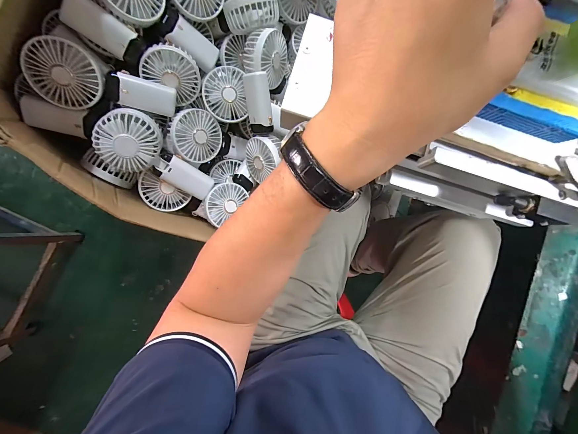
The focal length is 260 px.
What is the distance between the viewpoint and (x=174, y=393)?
0.575 feet

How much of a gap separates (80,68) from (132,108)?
0.252 feet

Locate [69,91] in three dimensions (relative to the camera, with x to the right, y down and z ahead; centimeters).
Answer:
(-31.2, -17.8, 37.1)

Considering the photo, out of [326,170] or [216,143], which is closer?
[326,170]

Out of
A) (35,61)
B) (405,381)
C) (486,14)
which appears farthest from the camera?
(405,381)

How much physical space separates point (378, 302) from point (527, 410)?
0.313 metres

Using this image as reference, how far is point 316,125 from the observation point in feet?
0.571

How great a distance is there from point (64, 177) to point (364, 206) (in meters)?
0.437

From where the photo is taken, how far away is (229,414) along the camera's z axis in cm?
20.1

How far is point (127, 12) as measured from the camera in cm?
36.4

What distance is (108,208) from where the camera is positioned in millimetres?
351

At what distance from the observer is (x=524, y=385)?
0.472 metres

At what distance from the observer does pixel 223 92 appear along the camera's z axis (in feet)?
1.473

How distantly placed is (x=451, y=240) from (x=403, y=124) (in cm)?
35.1

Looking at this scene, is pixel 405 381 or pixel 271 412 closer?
pixel 271 412

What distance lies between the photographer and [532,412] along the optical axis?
0.462 metres

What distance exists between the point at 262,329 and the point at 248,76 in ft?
1.369

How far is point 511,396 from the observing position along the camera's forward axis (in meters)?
0.475

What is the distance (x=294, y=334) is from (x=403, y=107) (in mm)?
412

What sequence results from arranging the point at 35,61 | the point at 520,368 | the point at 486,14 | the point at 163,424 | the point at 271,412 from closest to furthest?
the point at 486,14 < the point at 163,424 < the point at 271,412 < the point at 35,61 < the point at 520,368

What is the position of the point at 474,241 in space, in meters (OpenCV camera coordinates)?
(0.293, 0.038, 0.413)

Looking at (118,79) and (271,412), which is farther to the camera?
(118,79)

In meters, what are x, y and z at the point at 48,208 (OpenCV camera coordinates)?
(-0.884, -0.031, 0.962)
